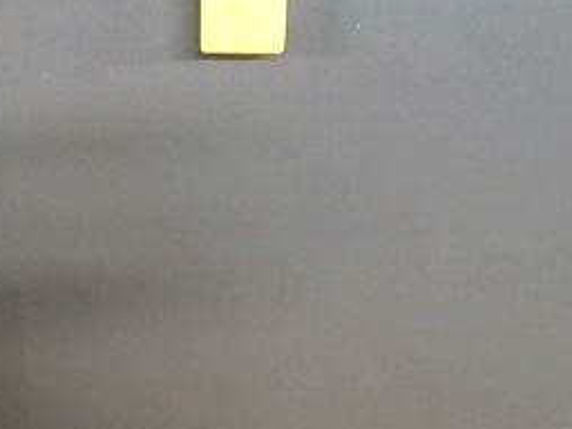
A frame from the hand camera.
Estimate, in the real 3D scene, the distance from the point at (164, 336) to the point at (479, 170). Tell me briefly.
About 24.4 centimetres apart.

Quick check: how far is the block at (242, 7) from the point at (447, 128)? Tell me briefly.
Around 16.4 centimetres, point to point.

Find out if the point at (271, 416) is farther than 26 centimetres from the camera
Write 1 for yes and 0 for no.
1

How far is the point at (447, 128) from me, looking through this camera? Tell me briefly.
Roughly 58.7 centimetres from the viewpoint.

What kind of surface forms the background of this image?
A plain, smooth grey surface.

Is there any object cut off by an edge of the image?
Yes, there is.

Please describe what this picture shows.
The picture shows a plain grey surface with a yellow, block-like object partly visible at the top edge.

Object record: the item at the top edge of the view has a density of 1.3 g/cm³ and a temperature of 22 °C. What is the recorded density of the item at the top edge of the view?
1.3 g/cm³

